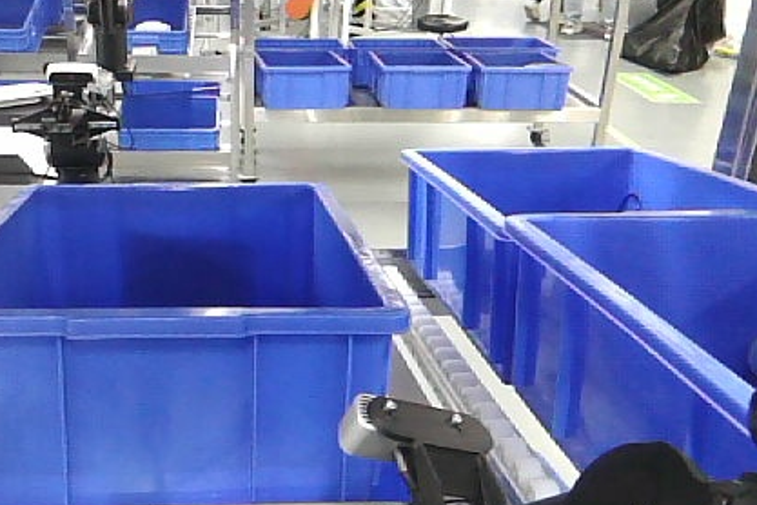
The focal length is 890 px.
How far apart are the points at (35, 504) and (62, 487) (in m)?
0.024
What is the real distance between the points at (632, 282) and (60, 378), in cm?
55.5
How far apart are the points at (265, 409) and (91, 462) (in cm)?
13.3
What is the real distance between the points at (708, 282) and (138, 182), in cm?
61.2
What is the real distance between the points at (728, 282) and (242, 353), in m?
0.514
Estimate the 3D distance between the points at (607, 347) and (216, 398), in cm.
29.2
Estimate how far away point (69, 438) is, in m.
0.642
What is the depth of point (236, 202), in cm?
105.1
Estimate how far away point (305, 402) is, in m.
0.642
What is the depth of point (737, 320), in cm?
86.1
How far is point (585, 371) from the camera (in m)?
0.711
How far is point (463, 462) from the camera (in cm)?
44.3
